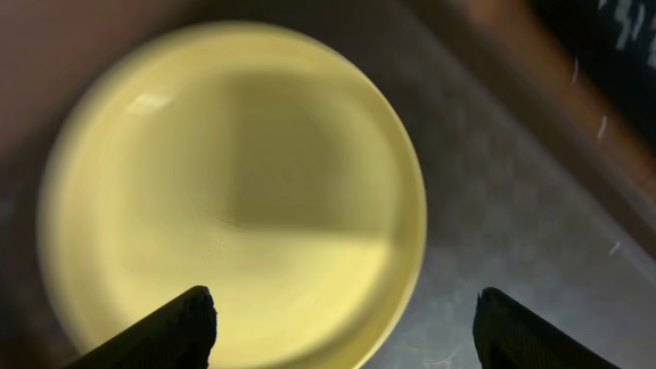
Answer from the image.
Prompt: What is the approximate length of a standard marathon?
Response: About 42 kilometres

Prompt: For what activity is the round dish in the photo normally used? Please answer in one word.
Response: Eating

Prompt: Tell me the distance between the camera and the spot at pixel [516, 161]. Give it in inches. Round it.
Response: 7 inches

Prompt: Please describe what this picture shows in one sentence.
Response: A slightly blurred view from above shows a round, pale yellow dish on a dark grey surface, with a shadow falling across it and two black gripper fingers at the bottom edge.

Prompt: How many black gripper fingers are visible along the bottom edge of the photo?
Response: Two black gripper fingers are visible.

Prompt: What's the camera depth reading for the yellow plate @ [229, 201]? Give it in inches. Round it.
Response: 8 inches

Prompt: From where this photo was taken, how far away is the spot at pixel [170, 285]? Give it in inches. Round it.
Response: 8 inches

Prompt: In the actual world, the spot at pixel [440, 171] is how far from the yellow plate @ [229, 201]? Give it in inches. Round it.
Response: 5 inches

